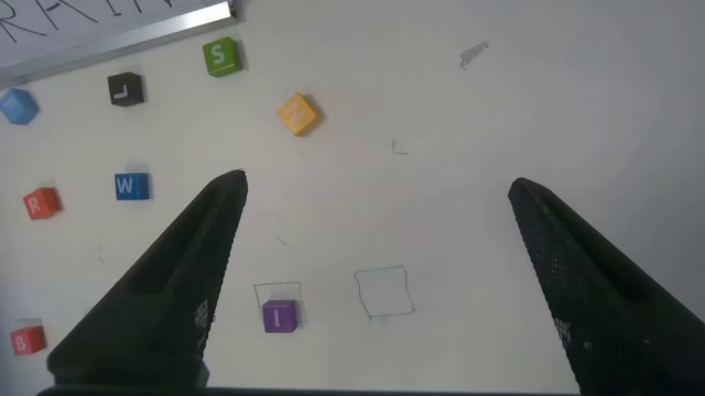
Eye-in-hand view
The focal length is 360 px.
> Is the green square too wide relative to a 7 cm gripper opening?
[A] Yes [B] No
B
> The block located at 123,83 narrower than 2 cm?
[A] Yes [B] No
B
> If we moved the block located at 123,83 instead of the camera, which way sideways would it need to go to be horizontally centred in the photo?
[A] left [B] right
B
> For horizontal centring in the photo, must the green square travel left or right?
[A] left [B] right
B
